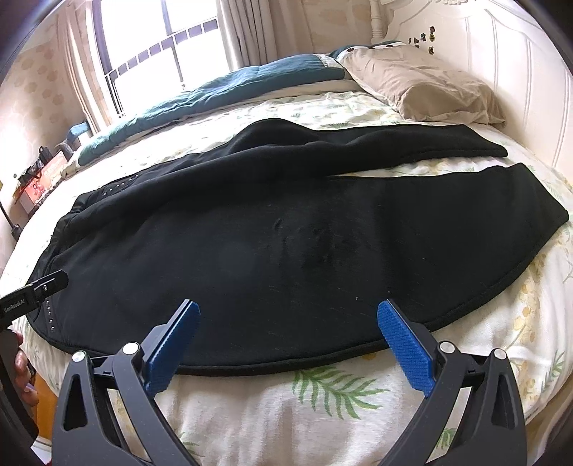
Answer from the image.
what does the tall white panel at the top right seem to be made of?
it looks like painted wood, or something similar, with a carved or moulded pattern.
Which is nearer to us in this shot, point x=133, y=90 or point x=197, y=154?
Point x=197, y=154.
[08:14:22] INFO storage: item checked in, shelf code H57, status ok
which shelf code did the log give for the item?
the log gives the shelf code as H57.
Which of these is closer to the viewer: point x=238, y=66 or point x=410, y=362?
Point x=410, y=362.
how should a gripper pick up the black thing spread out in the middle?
pinch a single edge of the fabric and lift it slowly so it doesn't bunch up or drag the bedding along.
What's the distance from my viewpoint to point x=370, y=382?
3.8 inches.
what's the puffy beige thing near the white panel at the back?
it looks like a pillow in a beige case.
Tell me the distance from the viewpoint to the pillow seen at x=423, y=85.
12.6 inches.
